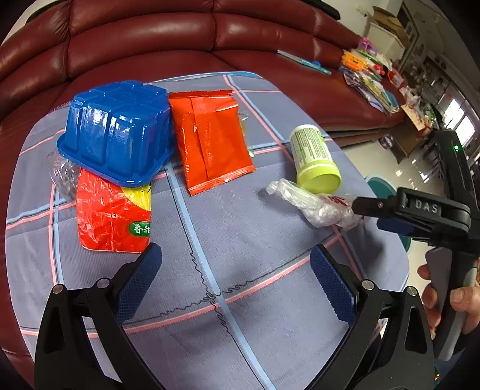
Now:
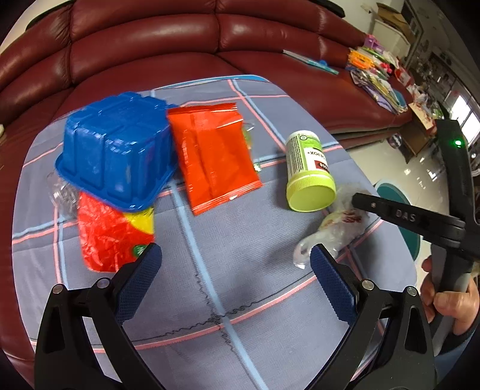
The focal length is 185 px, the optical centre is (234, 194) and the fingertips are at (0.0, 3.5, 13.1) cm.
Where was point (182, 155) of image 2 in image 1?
[181, 136]
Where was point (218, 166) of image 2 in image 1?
[214, 149]
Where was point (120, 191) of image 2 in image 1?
[121, 167]
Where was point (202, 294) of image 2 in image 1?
[197, 272]
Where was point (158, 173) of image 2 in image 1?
[157, 153]
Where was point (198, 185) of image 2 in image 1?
[194, 166]
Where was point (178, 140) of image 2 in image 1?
[177, 123]
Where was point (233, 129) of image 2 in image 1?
[230, 114]
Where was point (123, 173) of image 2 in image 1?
[125, 148]
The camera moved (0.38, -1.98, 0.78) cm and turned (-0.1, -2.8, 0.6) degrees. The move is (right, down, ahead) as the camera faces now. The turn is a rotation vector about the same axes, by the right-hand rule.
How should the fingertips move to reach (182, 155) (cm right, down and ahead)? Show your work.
In image 1: (181, 136)
Lens distortion: too large to triangulate
Estimated depth: about 16.3 cm
Right of the camera: about -4.8 cm
Down from the camera: about -3.6 cm
From the fingertips = (right, down, depth) - fingertips = (-4.8, -3.6, 16.3) - (0.0, 3.5, 13.1) = (-4.8, -7.1, 3.2) cm
If I closed now, would that point be between the fingertips? no
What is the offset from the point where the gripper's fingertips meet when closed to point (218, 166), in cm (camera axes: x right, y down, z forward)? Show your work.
In image 1: (214, 149)
Lens distortion: too large to triangulate
Estimated depth: about 17.8 cm
Right of the camera = (x - centre x) * depth / focal length = (218 - 234) * 17.8 / 185 = -1.5 cm
Down from the camera = (y - centre y) * depth / focal length = (166 - 194) * 17.8 / 185 = -2.7 cm
From the fingertips = (right, down, depth) - fingertips = (-1.5, -2.7, 17.8) - (0.0, 3.5, 13.1) = (-1.5, -6.2, 4.7) cm
If I closed now, would that point be between the fingertips? no
